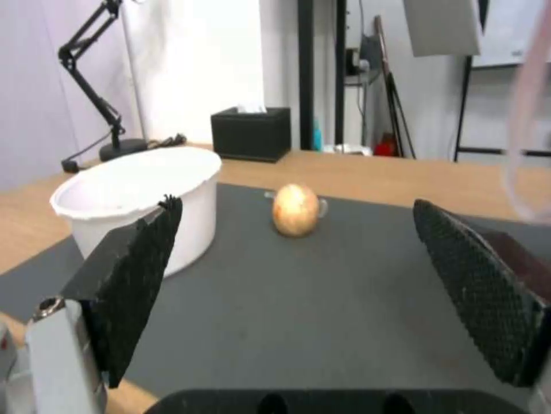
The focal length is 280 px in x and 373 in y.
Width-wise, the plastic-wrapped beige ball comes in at 8 cm.
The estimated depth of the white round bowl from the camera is 50 cm.
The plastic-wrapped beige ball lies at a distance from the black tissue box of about 37 cm.
